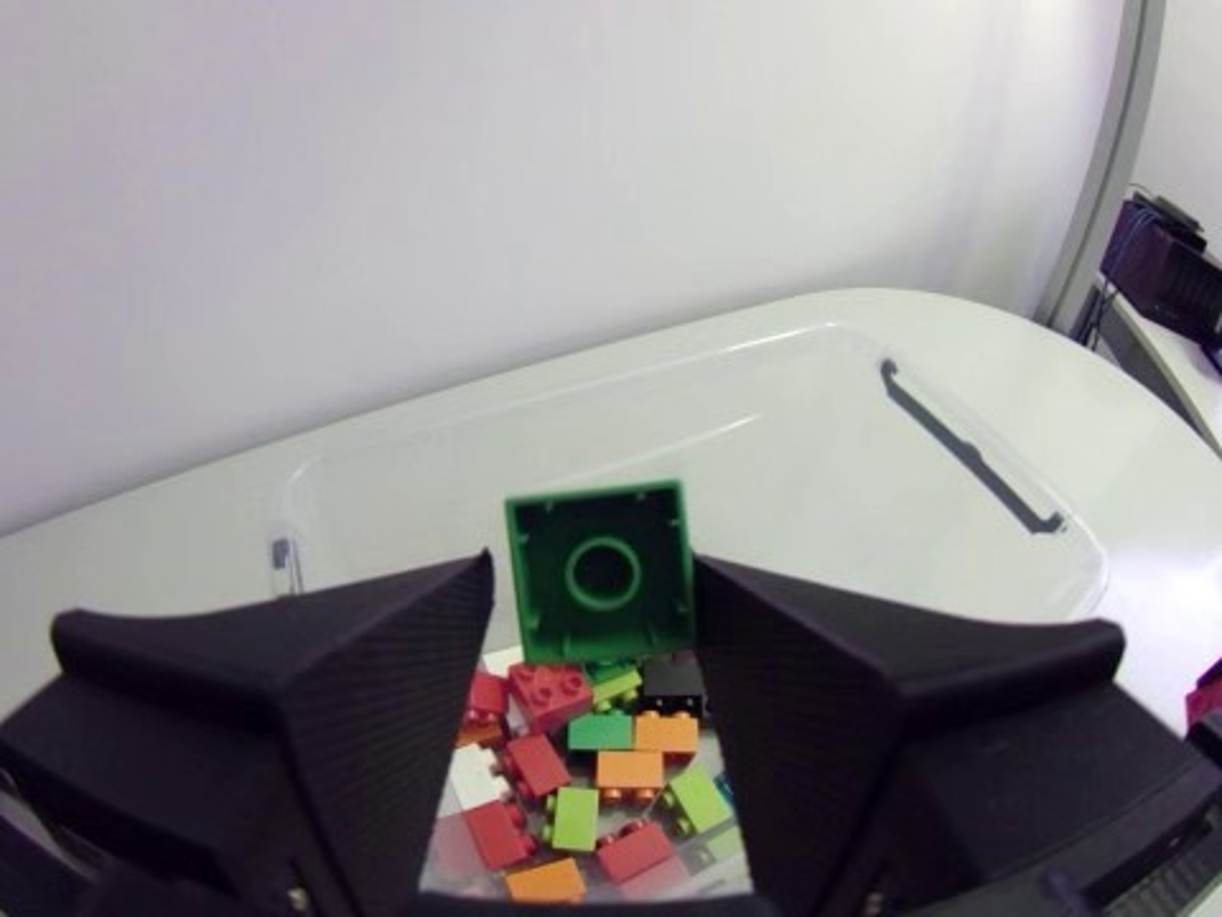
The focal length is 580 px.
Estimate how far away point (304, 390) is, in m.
0.445
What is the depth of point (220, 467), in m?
0.416
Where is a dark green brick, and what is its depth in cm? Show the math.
Pixel: (599, 574)
Edge pixels: (593, 493), (612, 660)
Apparent size = √((612 - 593)² + (660 - 493)²) = 168 px
True size ≈ 3.0 cm
Depth = focal length × true size / apparent size = 580 × 3.0 / 168 = 10.4 cm
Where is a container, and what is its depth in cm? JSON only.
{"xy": [434, 459], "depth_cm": 20.7}
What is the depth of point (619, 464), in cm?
25.0
